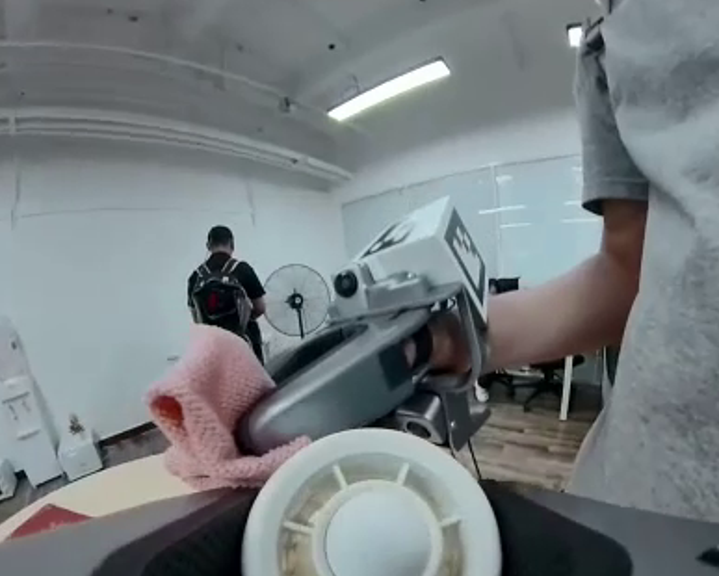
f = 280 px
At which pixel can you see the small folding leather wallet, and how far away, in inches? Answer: I don't see any small folding leather wallet in this image.
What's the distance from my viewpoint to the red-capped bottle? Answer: I can't answer that: there isn't a red-capped bottle in the photo.
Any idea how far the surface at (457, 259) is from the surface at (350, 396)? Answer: The distance from the surface at (457, 259) to the surface at (350, 396) is 4.2 inches.
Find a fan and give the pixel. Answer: (368, 554)
